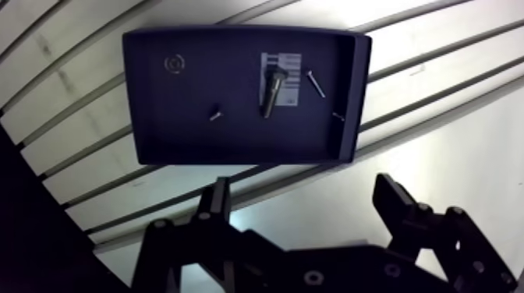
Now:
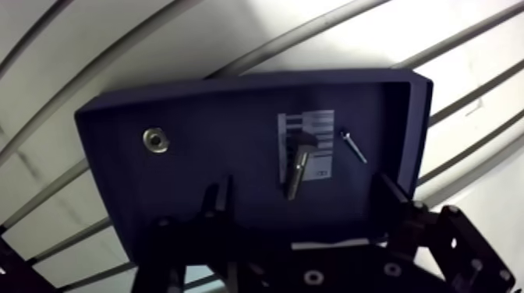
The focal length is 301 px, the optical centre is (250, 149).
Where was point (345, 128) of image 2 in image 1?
[308, 68]
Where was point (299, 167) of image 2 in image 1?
[273, 90]
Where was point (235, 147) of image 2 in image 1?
[230, 74]
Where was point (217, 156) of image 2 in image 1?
[216, 79]
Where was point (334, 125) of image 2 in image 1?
[301, 65]
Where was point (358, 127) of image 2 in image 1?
[318, 69]
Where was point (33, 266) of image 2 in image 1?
[43, 182]
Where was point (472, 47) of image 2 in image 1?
[414, 23]
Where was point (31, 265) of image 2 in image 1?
[42, 180]
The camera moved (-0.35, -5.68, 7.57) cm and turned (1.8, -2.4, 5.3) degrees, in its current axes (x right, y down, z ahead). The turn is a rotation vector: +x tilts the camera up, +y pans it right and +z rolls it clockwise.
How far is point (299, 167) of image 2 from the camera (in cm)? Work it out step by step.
In image 1: (273, 90)
Lens distortion: small
With the camera's turn undone = (273, 90) rotated by (-1.8, 2.4, -5.3) degrees = (280, 97)
Shift in y = 97 - 167 = -70 px
Pixels from centre = 97 - 149 = -52 px
Depth = (focal length × move down - pixels from centre × move ahead) / shift = (301 × (-5.68) - (-52) × 7.57) / (-70) = (-1709.68 - (-393.64)) / (-70) = -1316.04 / (-70) = 18.8 cm
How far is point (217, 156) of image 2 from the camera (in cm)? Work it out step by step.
In image 1: (216, 79)
Lens distortion: small
With the camera's turn undone = (216, 79) rotated by (-1.8, 2.4, -5.3) degrees = (223, 92)
Shift in y = 92 - 156 = -64 px
Pixels from centre = 92 - 149 = -57 px
Depth = (focal length × move down - pixels from centre × move ahead) / shift = (301 × (-5.68) - (-57) × 7.57) / (-64) = (-1709.68 - (-431.49)) / (-64) = -1278.19 / (-64) = 20.0 cm
